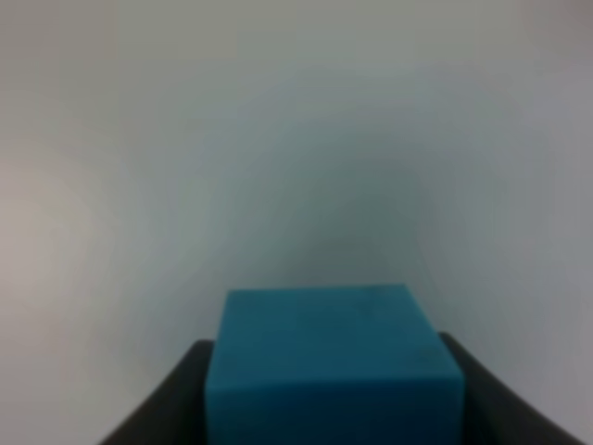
**Please estimate how far the point at (526, 90) lies from the point at (578, 198). Answer in centimetres.**
6.0 centimetres

**What's the depth of the point at (578, 198) in this frame (centimetres)?**
27.9 centimetres

**At what distance from the camera does the point at (529, 300) appear (centimetres)?**
27.4 centimetres

**How much extra depth does the point at (425, 241) have over the point at (78, 421) (centimetres)?**
16.1 centimetres

